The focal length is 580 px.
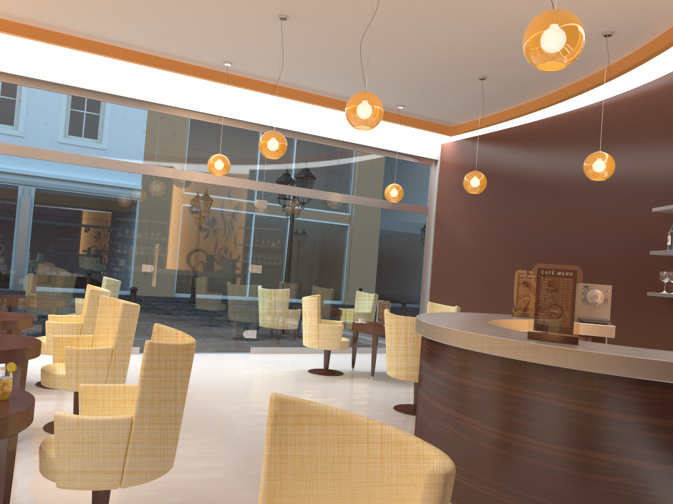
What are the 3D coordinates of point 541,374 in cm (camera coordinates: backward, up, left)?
(-299, -63, -105)

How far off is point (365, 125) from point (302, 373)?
13.5 ft

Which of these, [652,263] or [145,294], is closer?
[652,263]

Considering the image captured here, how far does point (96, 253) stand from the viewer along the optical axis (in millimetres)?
7808

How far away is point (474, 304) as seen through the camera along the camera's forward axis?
31.0ft

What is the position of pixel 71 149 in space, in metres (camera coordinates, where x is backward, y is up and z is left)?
(-7.65, 1.35, 3.47)

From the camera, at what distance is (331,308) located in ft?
31.4

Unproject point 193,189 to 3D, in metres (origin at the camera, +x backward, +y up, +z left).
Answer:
(-8.44, 0.90, 2.07)

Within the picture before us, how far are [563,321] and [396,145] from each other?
7.31 meters

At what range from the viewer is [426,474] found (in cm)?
117

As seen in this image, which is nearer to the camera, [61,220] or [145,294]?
[61,220]

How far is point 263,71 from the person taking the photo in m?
7.94

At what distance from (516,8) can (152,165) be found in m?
5.14

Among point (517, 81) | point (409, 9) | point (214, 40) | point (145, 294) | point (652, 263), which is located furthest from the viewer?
point (145, 294)

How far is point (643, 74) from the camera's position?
21.8ft

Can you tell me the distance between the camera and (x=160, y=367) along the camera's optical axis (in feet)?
8.63

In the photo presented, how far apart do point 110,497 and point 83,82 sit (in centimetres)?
597

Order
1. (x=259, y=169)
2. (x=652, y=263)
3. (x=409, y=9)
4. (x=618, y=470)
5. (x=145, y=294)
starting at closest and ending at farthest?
(x=618, y=470) → (x=409, y=9) → (x=652, y=263) → (x=145, y=294) → (x=259, y=169)

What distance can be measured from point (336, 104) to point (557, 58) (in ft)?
20.8

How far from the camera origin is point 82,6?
626 cm

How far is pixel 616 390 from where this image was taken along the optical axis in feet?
9.12

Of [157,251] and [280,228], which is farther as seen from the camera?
[280,228]

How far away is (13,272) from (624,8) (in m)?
7.44
